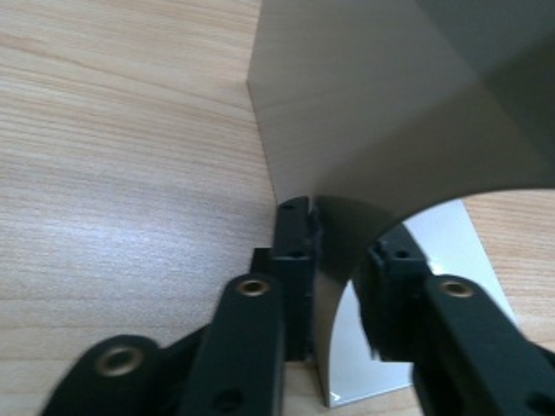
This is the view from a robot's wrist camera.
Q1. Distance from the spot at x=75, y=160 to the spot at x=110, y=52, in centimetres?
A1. As the crow flies, the spot at x=110, y=52 to the spot at x=75, y=160 is 5.5 centimetres.

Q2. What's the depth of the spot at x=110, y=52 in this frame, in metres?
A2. Looking through the camera, the spot at x=110, y=52 is about 0.160 metres away.

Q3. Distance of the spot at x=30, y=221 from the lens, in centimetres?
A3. The depth of the spot at x=30, y=221 is 12.0 centimetres.

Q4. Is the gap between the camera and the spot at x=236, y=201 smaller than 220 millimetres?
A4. yes

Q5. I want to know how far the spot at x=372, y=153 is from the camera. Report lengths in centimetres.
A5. Seen from the camera, the spot at x=372, y=153 lies at a depth of 7.5 centimetres.

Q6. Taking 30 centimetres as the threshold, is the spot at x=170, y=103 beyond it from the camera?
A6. no

